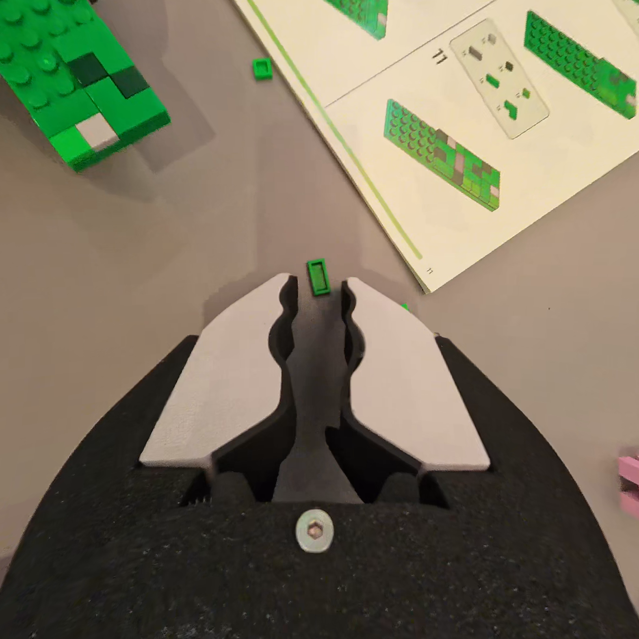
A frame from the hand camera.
**Question:** Camera-to-spot at pixel (224, 237) range?
**Answer:** In this image, the depth of the spot at pixel (224, 237) is roughly 14.7cm.

**Question:** What's the as-the-crow-flies distance from the spot at pixel (508, 69) to the spot at pixel (224, 237)?
**Answer:** Measured in 3D, the distance from the spot at pixel (508, 69) to the spot at pixel (224, 237) is 15.4cm.

**Question:** How far from the camera would you say the spot at pixel (516, 166) is?
**Answer:** The camera depth at the spot at pixel (516, 166) is 15.0cm.

**Question:** If you stretched a string from the spot at pixel (21, 461) straight to the spot at pixel (455, 144), how long would it be?
**Answer:** The direct distance between the spot at pixel (21, 461) and the spot at pixel (455, 144) works out to 24.0cm.

**Question:** Measure the spot at pixel (185, 430) to the spot at pixel (165, 200), straight line.
**Answer:** The distance separating the spot at pixel (185, 430) and the spot at pixel (165, 200) is roughly 11.6cm.

**Question:** From where the camera stands, is the spot at pixel (455, 144) or the spot at pixel (185, 430) closer?
**Answer:** Depth-wise, of the spot at pixel (455, 144) and the spot at pixel (185, 430), the nearer is the spot at pixel (185, 430).

